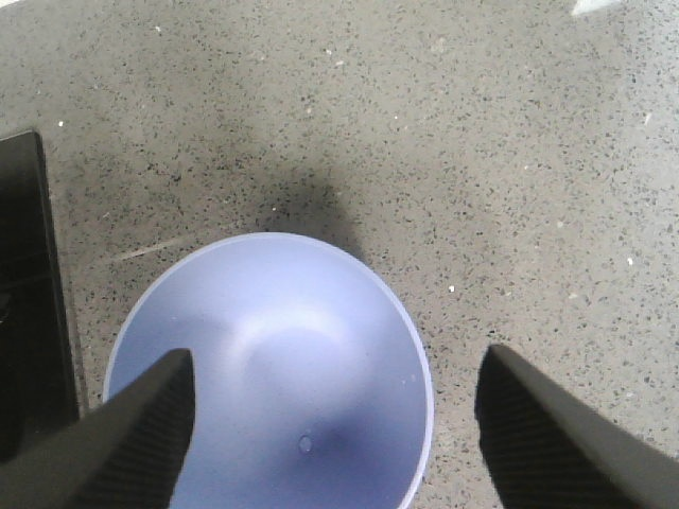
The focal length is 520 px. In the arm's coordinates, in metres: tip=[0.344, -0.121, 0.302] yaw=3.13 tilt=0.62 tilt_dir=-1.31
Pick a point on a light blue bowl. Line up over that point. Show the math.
Light blue bowl: pixel (275, 370)
Where the gripper would land: (398, 374)
Gap right in the picture ≈ -0.074 m
Gap up in the picture ≈ 0.003 m
Picture right, in the arm's axes = (cos(yaw), sin(yaw)) = (cos(3.13), sin(3.13)) = (-1.000, 0.012)
Picture up, in the arm's axes = (-sin(yaw), cos(yaw)) = (-0.012, -1.000)
Move = gap right × picture right + gap up × picture up = -0.074 × (-1.000, 0.012) + 0.003 × (-0.012, -1.000) = (0.074, -0.004) m
Goal = tip + move = (0.344, -0.121) + (0.074, -0.004) = (0.418, -0.125) m
Distance to move = √(0.074² + (-0.004)²) = 0.074 m
Already lined up (within 0.02 m)? 0.074 ≥ 0.02, so no
